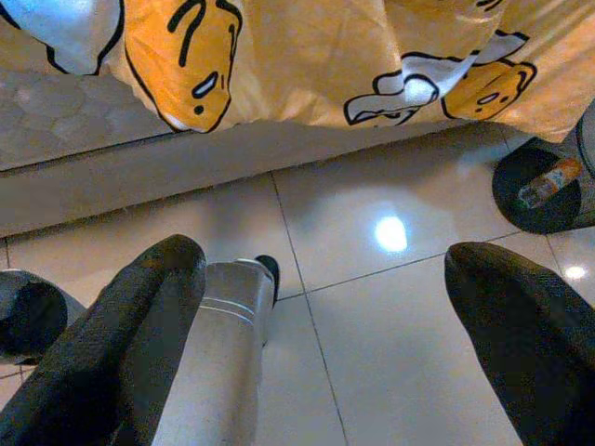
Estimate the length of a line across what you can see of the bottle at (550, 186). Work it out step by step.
True size ~ 4.3 cm
Edge pixels: (542, 175), (555, 193)
Size in the image = sqrt((555 - 542)**2 + (193 - 175)**2) = 22 px
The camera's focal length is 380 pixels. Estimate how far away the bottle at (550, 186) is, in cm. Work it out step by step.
Distance from the camera = focal length * true size / size in the image = 380 * 4.3 / 22 = 74.3 cm
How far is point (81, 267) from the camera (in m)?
0.701
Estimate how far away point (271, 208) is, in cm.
74.1
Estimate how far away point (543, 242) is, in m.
0.789
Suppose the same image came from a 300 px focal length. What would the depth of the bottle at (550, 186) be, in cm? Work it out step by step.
Distance from the camera = focal length * true size / size in the image = 300 * 4.3 / 22 = 58.6 cm
